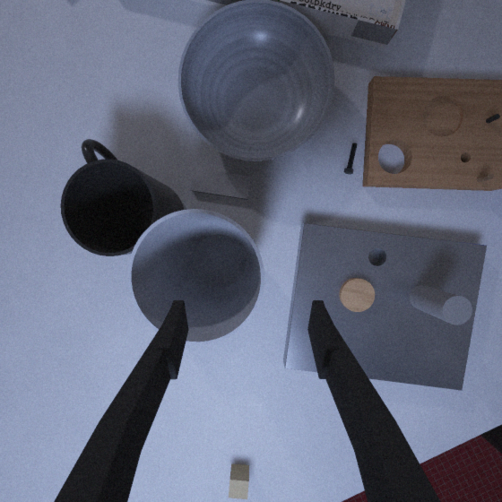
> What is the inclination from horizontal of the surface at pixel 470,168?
Approximately 0°.
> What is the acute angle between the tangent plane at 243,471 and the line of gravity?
Approximately 0°.
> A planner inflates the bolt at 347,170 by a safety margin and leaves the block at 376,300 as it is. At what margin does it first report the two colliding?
Approximately 6.4 centimeters.
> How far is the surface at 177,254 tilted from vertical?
Approximately 10°.
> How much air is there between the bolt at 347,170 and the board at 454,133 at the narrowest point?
Approximately 1.0 centimeters.
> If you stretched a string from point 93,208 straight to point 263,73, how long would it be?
Approximately 24.0 centimeters.
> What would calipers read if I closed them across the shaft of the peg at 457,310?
Approximately 2.8 centimeters.
